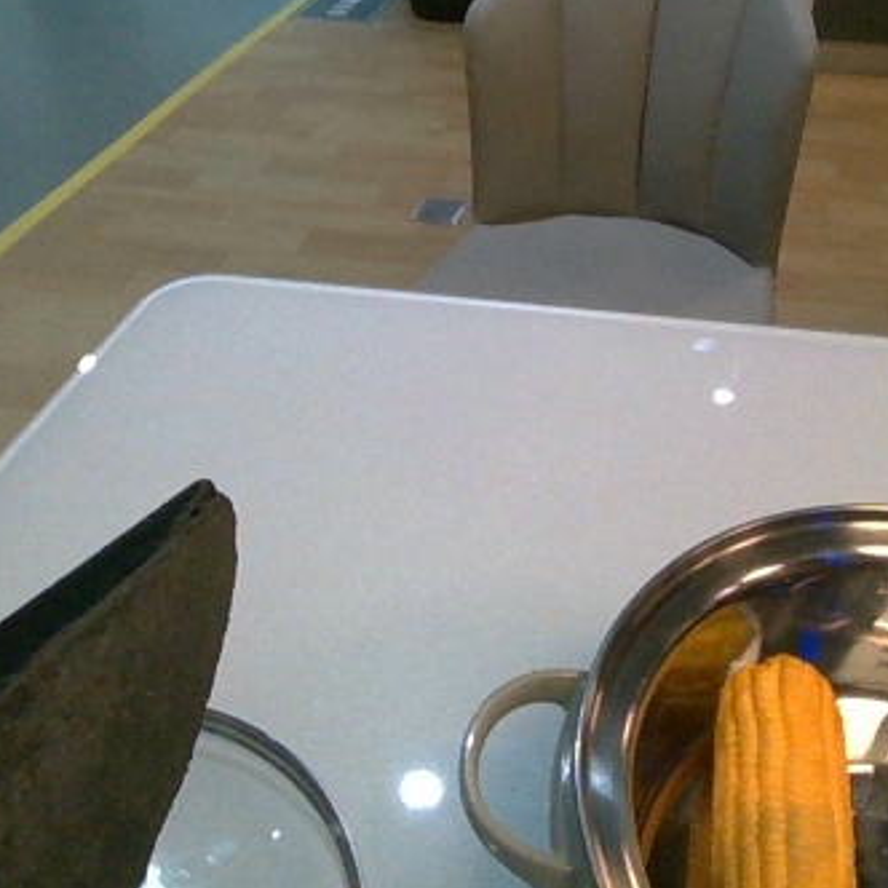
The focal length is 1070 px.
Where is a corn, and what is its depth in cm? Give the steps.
Location: (782, 795)
Endpoints: (715, 793), (849, 793)
Size in pixels = 849 − 715 = 134 px
True size ≈ 4.3 cm
Depth = focal length × true size / size in pixels = 1070 × 4.3 / 134 = 34.3 cm
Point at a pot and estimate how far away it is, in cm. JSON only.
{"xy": [603, 678], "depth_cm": 34.8}
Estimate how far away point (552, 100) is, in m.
1.538
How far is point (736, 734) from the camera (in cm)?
36.5
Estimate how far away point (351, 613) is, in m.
0.561
